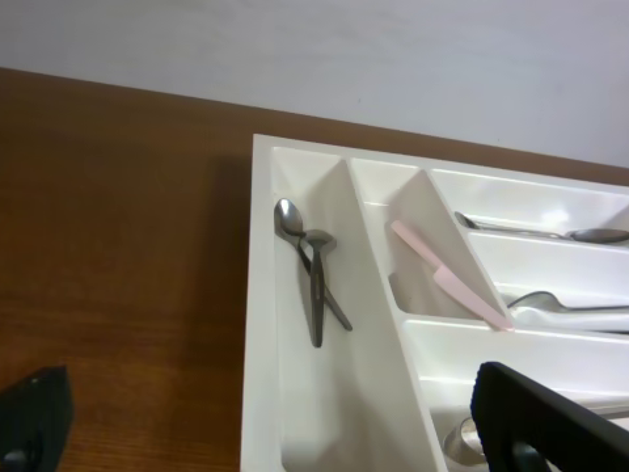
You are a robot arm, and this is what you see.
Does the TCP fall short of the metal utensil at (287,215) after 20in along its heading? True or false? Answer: false
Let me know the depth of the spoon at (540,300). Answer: about 13.6in
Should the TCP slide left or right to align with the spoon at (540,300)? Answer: right
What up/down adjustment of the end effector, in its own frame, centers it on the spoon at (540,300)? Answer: down by 5.0in
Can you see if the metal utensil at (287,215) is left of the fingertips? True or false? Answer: false
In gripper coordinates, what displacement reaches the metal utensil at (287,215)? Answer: right by 0.4in, down by 3.2in, forward by 11.2in
